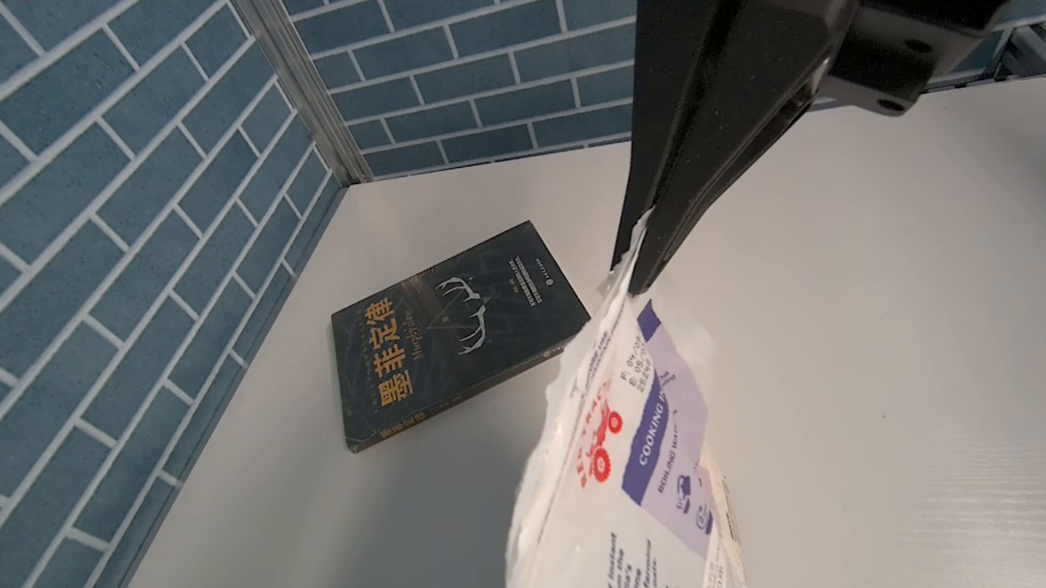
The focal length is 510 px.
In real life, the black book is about 8.1 inches long.
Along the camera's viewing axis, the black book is 16.5 inches out.
